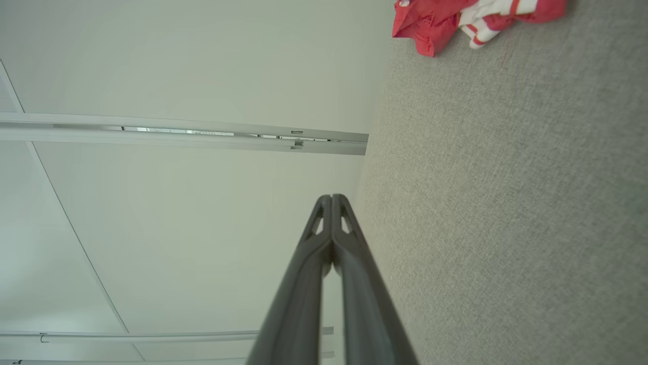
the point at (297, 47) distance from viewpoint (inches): 25.9
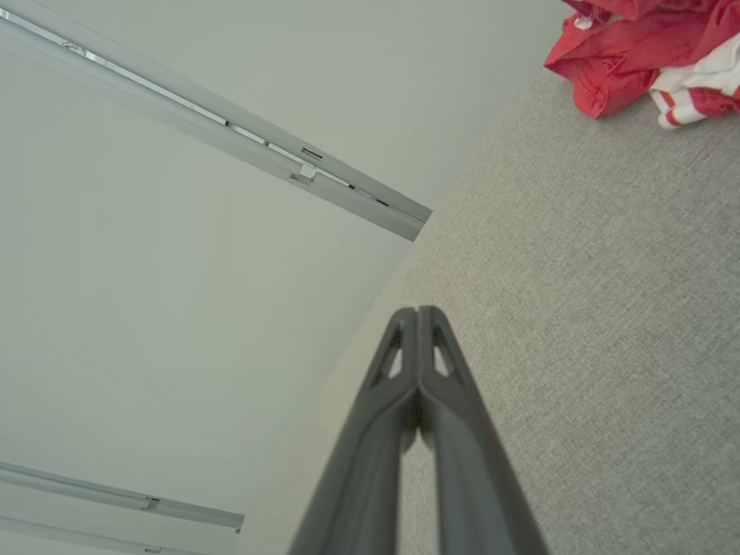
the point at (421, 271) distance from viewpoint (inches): 16.5
